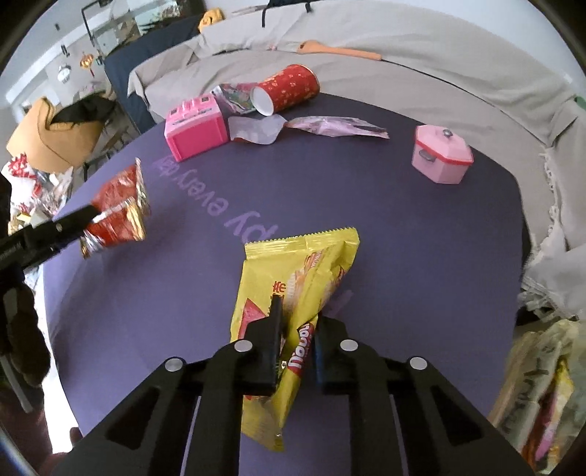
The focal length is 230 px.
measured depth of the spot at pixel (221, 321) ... 13 centimeters
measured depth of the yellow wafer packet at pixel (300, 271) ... 12 centimeters
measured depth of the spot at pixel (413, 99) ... 36 centimeters
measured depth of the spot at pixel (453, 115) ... 32 centimeters
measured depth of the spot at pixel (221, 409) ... 5 centimeters
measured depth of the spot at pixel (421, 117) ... 32 centimeters
